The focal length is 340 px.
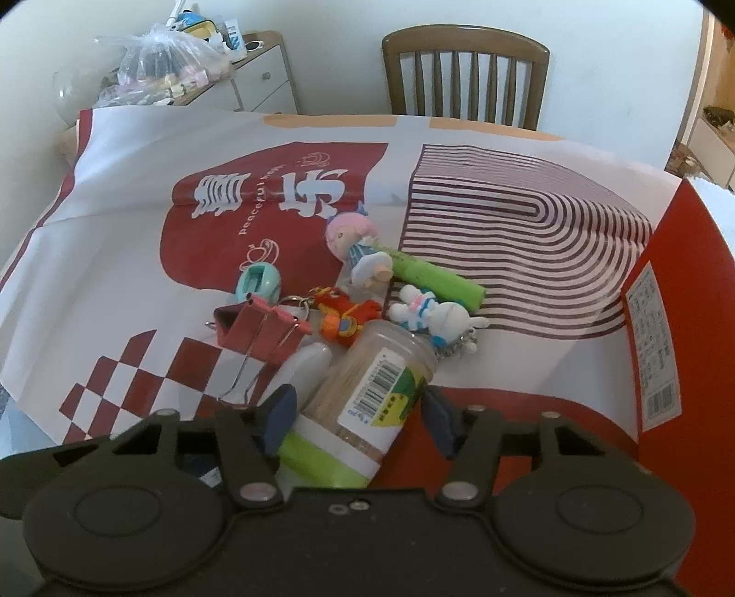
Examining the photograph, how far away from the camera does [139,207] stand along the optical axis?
1.138ft

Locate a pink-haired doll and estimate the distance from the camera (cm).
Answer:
[354,239], 22.3 cm

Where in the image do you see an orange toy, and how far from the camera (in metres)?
[342,318], 0.208 metres

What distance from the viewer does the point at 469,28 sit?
63.6 centimetres

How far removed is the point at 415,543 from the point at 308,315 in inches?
7.48

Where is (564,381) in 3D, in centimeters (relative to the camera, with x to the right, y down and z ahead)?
(12.1, 4.0, 17.3)

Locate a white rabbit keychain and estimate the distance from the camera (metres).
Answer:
[431, 314], 0.197 metres

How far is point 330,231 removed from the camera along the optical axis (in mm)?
233

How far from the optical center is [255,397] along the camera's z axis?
198 mm

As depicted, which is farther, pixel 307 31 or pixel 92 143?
pixel 307 31

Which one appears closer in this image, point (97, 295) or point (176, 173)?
point (97, 295)

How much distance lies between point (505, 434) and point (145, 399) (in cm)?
22.4

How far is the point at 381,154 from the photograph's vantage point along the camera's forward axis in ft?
1.059

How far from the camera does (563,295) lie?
0.205 meters

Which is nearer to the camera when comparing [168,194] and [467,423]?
[467,423]

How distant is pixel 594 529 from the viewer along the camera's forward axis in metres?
0.039

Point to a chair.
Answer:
(468, 38)

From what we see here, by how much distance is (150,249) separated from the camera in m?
0.297

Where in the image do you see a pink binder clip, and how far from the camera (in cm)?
(261, 330), 18.1 cm

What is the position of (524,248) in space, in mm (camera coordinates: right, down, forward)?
(121, -48, 229)

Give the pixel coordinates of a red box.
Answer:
(665,344)

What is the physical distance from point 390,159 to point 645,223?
0.251 metres

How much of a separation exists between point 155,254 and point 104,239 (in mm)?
122
